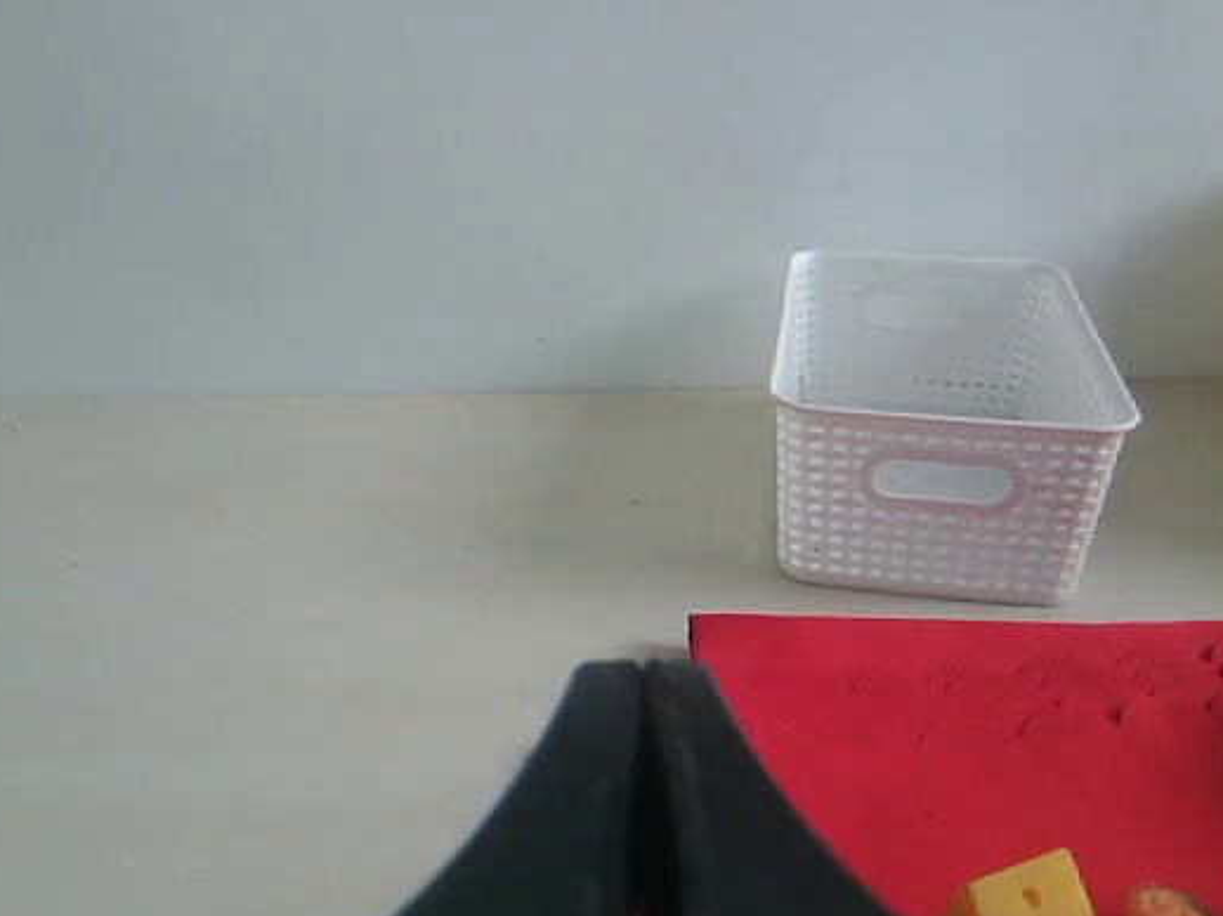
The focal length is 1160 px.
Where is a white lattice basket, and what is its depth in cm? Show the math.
Pixel: (905, 430)
Edge pixels: (778, 411), (1119, 440)
Size in pixels = sqrt((1119 - 778)**2 + (440 - 411)**2) = 342 px
Actual size ~ 13.4 cm
Distance from the camera = focal length * actual size / size in pixels = 1160 * 13.4 / 342 = 45.5 cm
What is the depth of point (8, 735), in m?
0.439
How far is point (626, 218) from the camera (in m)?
0.664
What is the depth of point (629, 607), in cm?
50.5
